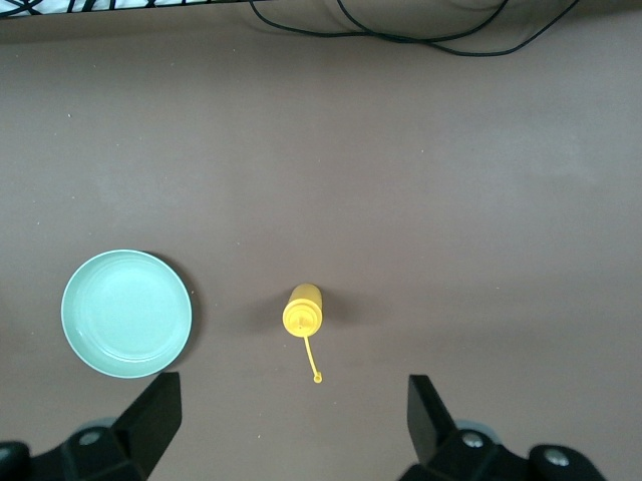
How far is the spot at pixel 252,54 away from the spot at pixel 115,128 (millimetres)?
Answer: Around 239 millimetres.
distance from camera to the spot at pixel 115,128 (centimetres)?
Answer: Close to 59.5 centimetres.
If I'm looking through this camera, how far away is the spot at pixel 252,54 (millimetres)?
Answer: Somewhere near 589 millimetres.
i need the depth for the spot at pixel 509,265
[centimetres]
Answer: Close to 60.6 centimetres.
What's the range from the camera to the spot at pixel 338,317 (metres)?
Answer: Roughly 0.611 metres.
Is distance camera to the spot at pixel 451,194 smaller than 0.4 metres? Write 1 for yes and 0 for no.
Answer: 0
